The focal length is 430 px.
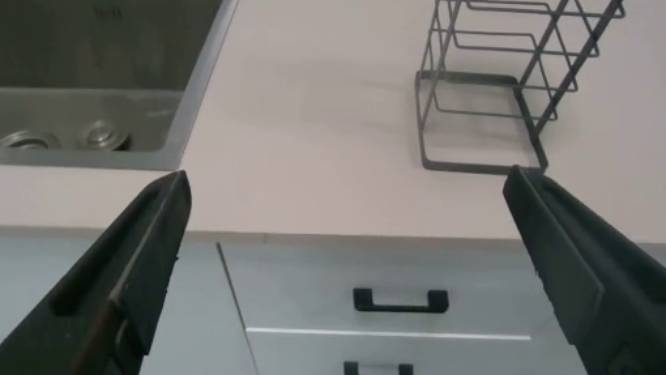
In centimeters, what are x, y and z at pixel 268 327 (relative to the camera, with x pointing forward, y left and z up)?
(52.8, 8.2, -17.6)

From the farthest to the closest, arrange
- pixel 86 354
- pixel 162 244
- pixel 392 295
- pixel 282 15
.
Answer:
1. pixel 282 15
2. pixel 392 295
3. pixel 162 244
4. pixel 86 354

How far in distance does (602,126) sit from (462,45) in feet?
0.66

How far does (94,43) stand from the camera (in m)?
0.69

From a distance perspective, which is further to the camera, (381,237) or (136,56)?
(136,56)

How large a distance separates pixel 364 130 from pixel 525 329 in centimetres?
33.7

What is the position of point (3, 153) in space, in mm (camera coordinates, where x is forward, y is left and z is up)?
(390, 313, 32)

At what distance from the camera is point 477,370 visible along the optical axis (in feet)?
2.20

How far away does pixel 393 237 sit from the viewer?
34.8 centimetres

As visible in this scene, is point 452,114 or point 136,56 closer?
point 452,114

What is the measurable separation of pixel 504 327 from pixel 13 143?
2.537 feet

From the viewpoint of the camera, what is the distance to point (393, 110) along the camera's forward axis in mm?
460

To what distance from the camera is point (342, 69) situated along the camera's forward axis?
1.672 ft

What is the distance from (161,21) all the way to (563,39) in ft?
1.94

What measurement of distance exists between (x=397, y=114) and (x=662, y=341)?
1.309 feet

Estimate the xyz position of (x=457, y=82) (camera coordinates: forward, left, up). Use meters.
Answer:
(0.500, -0.144, 0.120)

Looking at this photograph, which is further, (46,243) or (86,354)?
(46,243)

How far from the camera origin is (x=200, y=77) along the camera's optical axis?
1.585 ft

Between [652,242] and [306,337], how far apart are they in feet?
1.28

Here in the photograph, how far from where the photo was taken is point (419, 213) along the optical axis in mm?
365

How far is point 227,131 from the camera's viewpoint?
425 mm

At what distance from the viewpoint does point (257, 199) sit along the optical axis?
0.37 meters

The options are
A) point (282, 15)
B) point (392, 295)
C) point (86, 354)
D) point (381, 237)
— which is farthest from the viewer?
point (282, 15)
